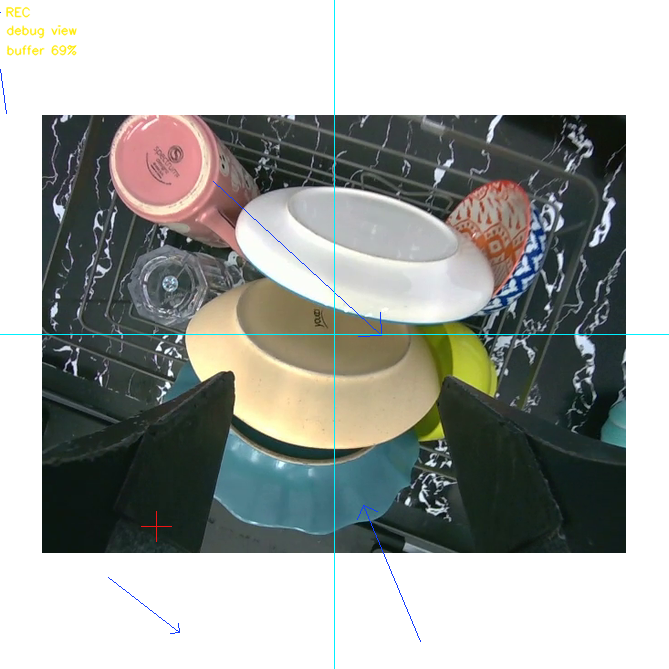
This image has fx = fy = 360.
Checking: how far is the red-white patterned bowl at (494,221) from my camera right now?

31.8 centimeters

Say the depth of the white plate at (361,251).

22.5 centimeters

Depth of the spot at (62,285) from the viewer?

41.8 centimeters

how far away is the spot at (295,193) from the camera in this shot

28.4 centimeters

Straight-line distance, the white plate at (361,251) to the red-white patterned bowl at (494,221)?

16.3 centimeters

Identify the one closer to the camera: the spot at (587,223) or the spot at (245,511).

The spot at (245,511)

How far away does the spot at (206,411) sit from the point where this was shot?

12.0 centimeters

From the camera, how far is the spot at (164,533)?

9.2 centimeters

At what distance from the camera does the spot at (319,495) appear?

22.0 centimeters

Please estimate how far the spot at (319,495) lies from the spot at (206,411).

12.8 centimeters

